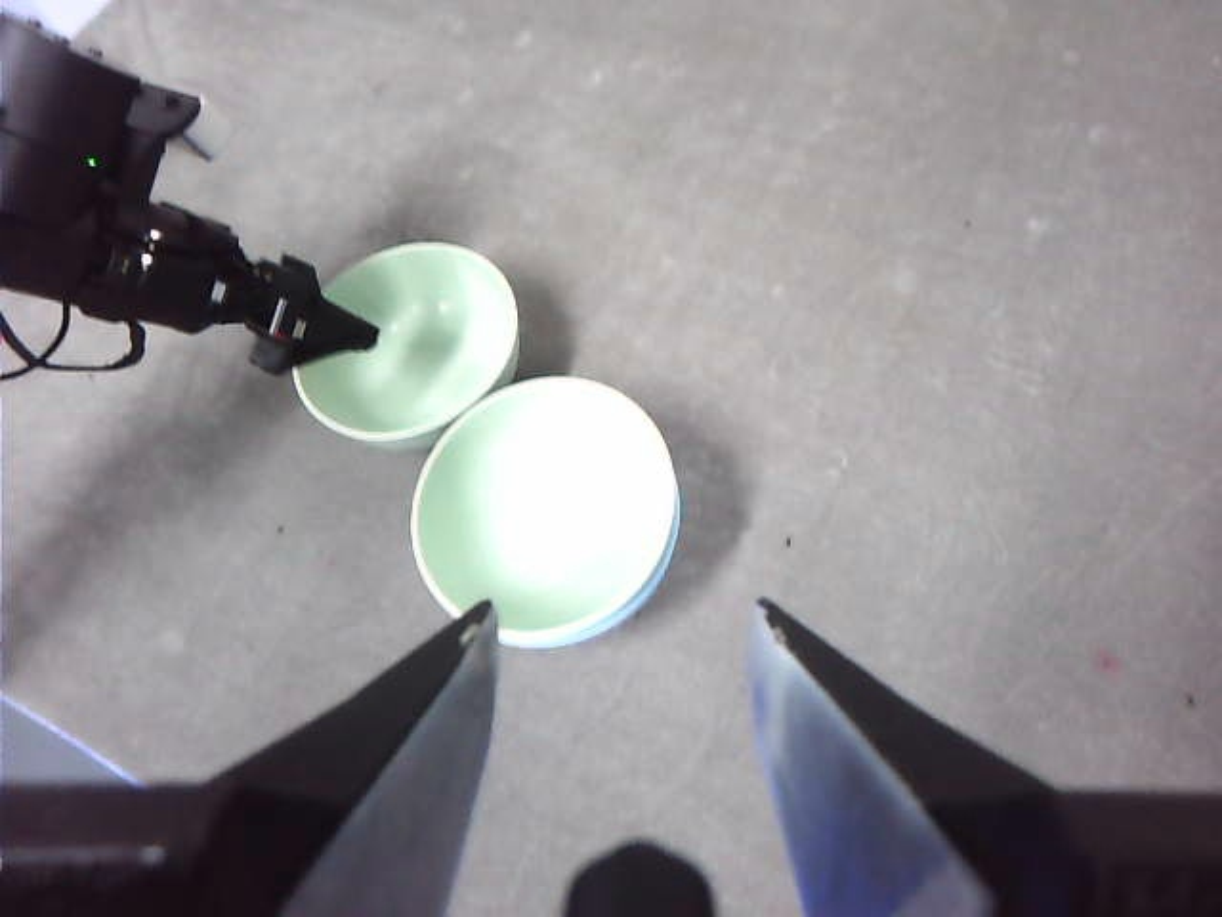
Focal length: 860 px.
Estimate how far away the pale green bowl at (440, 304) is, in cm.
49.3
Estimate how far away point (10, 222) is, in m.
0.352
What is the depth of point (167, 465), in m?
0.557
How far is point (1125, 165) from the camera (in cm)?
53.3
